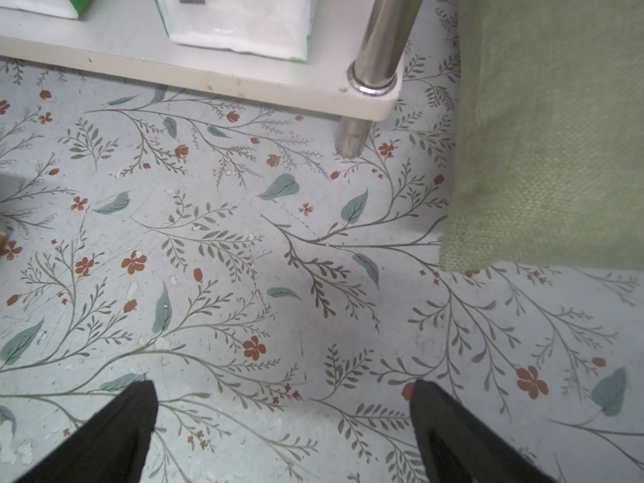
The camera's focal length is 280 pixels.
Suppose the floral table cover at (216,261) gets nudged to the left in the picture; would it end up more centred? no
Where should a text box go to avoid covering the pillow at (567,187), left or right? left
